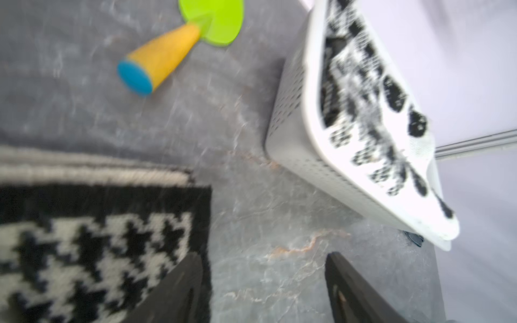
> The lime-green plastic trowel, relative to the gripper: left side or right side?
left
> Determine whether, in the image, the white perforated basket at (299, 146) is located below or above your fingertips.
above
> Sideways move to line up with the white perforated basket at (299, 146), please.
right 1.4 inches
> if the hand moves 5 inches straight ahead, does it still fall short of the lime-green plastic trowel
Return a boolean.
true
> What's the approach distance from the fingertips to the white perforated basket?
about 3.4 inches
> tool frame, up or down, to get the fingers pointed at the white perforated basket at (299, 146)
up
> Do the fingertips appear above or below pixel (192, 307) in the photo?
above
